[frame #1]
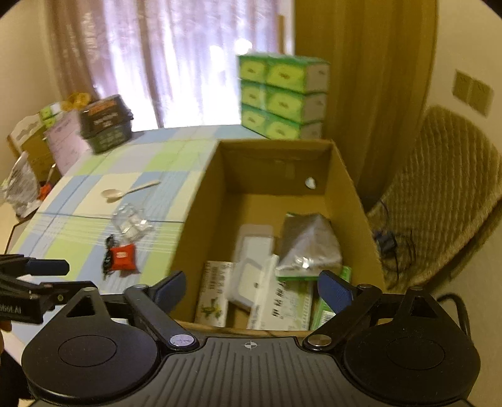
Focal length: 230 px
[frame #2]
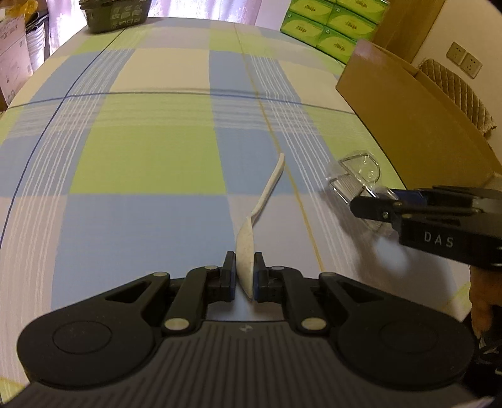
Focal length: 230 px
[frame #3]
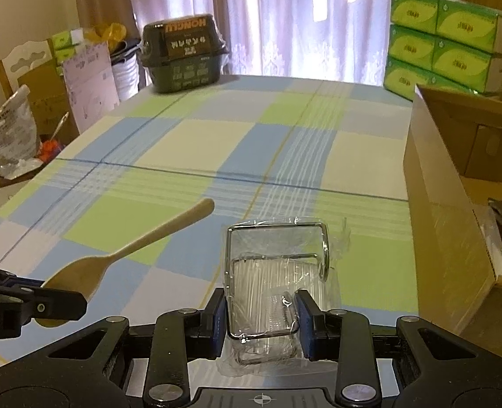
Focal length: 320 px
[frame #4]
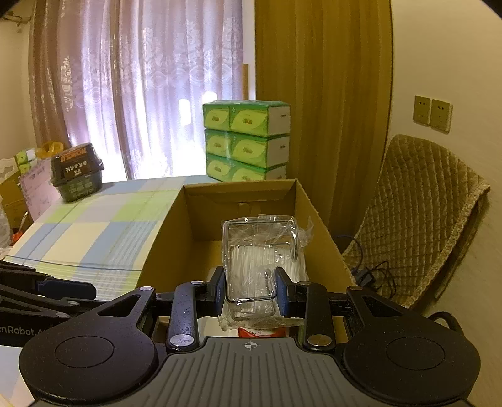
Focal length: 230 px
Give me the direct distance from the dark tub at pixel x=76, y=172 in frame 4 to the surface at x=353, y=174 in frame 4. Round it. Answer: 1.01 metres
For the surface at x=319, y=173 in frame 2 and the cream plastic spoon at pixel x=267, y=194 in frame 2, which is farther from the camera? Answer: the surface at x=319, y=173 in frame 2
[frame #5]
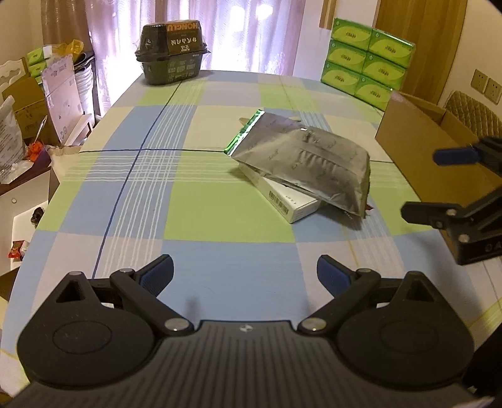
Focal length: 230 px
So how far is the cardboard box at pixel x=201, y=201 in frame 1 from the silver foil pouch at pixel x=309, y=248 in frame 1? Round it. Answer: 0.16 metres
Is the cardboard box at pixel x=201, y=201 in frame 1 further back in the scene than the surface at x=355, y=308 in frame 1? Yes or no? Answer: yes
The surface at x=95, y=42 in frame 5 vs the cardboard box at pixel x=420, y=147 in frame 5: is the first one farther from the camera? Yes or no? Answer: yes
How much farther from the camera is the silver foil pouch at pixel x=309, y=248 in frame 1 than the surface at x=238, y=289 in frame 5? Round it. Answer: 0.09 metres
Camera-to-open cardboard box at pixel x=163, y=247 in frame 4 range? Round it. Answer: 0.30 metres
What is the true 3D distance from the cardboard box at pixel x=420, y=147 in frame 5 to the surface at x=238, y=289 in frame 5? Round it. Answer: 0.39 metres
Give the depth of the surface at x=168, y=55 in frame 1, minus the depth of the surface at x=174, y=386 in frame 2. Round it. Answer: 1.22 metres
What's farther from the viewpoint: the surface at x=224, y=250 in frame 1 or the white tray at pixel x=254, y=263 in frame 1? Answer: the surface at x=224, y=250 in frame 1
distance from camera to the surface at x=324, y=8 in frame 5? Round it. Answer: 0.81 metres
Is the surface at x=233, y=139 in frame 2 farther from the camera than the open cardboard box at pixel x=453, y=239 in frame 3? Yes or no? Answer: yes
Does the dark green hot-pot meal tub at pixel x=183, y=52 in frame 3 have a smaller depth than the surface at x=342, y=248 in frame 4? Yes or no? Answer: yes
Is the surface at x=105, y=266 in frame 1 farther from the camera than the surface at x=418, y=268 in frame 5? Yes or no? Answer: yes
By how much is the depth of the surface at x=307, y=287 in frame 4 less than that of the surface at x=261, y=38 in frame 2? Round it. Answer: 0.42 metres
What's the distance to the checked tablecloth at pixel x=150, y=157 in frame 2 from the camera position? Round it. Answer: 0.21 metres
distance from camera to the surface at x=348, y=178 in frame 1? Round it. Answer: 0.32 metres
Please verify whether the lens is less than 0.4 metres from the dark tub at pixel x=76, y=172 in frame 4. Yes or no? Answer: no
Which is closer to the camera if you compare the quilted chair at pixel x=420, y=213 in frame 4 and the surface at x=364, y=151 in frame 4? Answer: the quilted chair at pixel x=420, y=213 in frame 4
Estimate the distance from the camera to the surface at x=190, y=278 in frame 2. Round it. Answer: 0.09 metres
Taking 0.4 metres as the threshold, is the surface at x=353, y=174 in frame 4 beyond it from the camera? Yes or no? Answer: yes
